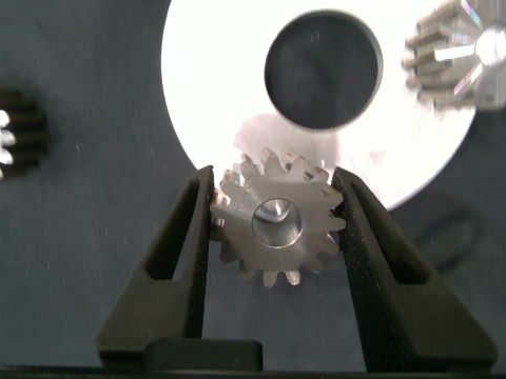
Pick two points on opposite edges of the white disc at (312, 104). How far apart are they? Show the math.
Real size ≈ 10.7 cm
Endpoints: (167, 104), (421, 104)
Size in the image = 421 - 167 = 254 px
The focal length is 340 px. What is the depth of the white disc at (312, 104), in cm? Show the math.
Depth = focal length × real size / size in the image = 340 × 10.7 / 254 = 14.3 cm
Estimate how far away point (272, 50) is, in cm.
14.5
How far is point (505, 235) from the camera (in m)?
0.17
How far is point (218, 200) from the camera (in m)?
0.10
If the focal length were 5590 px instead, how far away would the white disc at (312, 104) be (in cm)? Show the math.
Depth = focal length × real size / size in the image = 5590 × 10.7 / 254 = 235.5 cm
